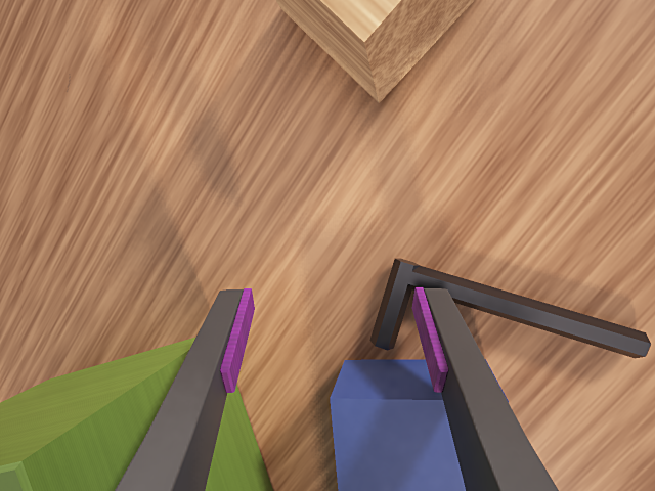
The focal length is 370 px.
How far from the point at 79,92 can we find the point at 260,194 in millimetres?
74

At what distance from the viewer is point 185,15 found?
0.387ft

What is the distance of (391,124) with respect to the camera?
10.9cm

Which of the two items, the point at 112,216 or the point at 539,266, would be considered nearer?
the point at 539,266

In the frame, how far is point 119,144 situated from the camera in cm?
12.7

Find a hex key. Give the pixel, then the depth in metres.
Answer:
(499, 307), 0.102 metres

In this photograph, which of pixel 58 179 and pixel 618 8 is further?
pixel 58 179

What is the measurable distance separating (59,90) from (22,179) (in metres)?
0.04

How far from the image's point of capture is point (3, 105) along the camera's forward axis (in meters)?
0.14

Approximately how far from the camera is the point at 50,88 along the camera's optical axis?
13.0cm

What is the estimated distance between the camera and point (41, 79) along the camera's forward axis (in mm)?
131

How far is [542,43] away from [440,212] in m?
0.05

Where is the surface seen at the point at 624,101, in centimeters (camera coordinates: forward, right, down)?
(9.7, 7.7, -3.7)

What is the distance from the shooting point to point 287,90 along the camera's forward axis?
11.4cm

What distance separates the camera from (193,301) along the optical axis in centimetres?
12.7

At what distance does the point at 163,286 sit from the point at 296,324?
0.160 ft

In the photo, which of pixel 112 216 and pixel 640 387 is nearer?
pixel 640 387

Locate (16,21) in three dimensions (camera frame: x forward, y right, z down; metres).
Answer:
(0.130, -0.108, -0.078)
